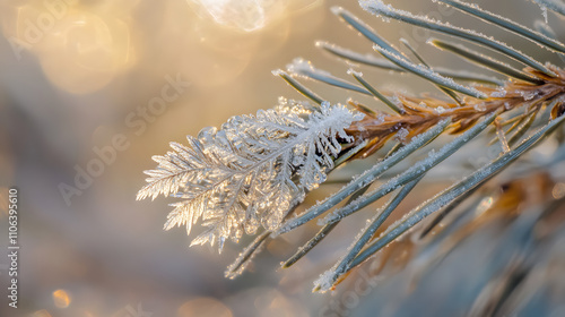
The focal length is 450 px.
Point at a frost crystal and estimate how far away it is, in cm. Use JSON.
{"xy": [250, 169], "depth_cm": 5.1}
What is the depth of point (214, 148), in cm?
5.1
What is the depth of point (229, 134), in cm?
5.1
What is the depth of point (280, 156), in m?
0.052
